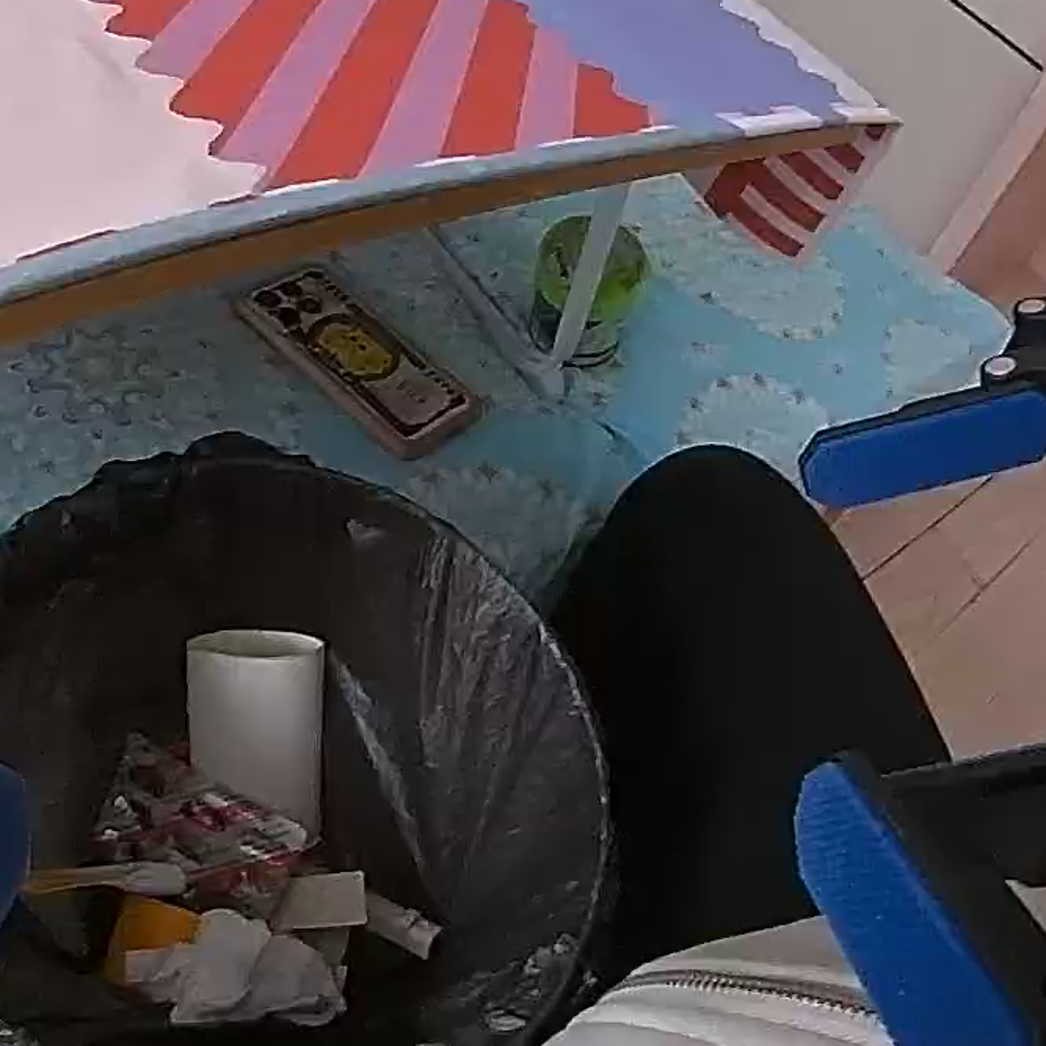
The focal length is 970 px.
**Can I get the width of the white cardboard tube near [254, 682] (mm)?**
~56 millimeters

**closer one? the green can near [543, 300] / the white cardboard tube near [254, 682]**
The white cardboard tube

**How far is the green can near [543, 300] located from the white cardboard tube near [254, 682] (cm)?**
~35.9 centimeters

